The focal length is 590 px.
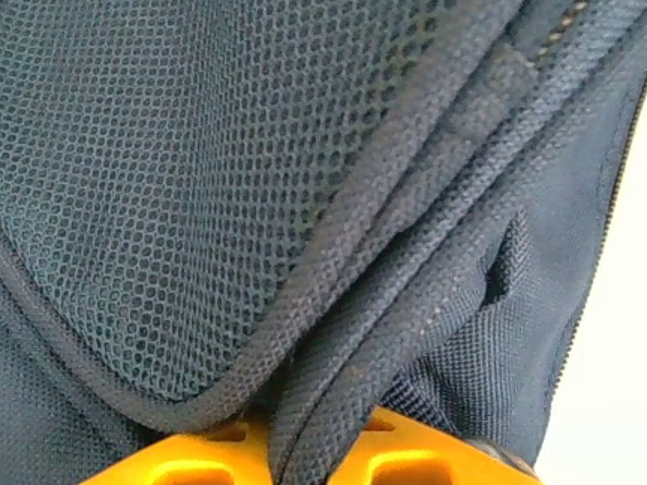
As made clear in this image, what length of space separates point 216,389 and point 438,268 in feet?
0.109

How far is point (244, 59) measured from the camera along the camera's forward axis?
8.0 cm

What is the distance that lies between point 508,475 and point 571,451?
185mm

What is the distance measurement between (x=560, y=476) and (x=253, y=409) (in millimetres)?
184

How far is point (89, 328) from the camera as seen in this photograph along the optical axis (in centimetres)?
9.4

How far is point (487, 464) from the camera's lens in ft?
0.234

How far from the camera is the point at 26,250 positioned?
10.0 cm

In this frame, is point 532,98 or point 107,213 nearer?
point 532,98

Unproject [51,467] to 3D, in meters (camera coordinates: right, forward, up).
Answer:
(-0.054, 0.114, -0.045)

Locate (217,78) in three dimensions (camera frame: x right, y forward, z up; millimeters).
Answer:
(-16, 85, 24)

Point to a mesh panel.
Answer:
[192, 84]

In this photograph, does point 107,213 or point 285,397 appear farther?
point 107,213

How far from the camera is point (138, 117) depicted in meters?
0.098

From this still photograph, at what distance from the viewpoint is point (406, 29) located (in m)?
0.065

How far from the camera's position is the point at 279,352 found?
0.072 meters

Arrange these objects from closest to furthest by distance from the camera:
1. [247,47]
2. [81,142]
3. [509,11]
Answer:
1. [509,11]
2. [247,47]
3. [81,142]

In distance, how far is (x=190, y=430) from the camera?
80mm

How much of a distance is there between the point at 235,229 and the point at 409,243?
0.98 inches
